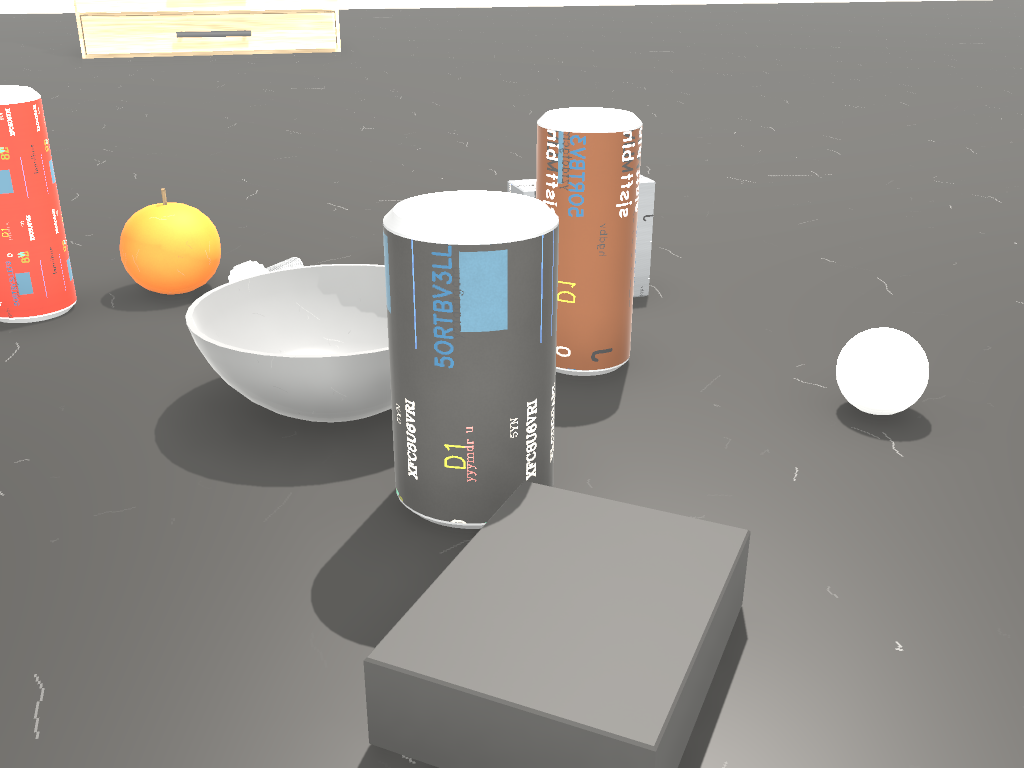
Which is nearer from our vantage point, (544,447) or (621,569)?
(621,569)

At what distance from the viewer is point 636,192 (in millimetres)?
514

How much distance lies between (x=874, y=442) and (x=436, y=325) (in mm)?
229

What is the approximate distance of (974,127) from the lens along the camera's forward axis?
1.281 meters

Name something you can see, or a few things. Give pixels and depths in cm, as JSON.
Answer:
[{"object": "box", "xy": [561, 639], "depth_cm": 28.8}]

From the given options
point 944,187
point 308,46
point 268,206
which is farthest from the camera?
point 308,46

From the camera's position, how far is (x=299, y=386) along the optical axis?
17.54 inches

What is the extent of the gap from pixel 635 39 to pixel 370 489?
7.250ft

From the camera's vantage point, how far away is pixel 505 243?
1.157ft

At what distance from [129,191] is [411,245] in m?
0.675

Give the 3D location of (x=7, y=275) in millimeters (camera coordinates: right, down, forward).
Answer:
(-298, -64, 598)

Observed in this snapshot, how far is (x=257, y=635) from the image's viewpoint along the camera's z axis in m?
0.339

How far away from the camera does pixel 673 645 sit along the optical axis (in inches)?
11.24

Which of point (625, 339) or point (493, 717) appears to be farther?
point (625, 339)

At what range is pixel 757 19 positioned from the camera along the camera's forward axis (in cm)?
307.9

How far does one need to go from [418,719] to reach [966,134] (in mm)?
1186

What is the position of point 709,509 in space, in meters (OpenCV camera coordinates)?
(0.081, 0.052, 0.415)

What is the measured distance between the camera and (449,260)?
35.3 cm
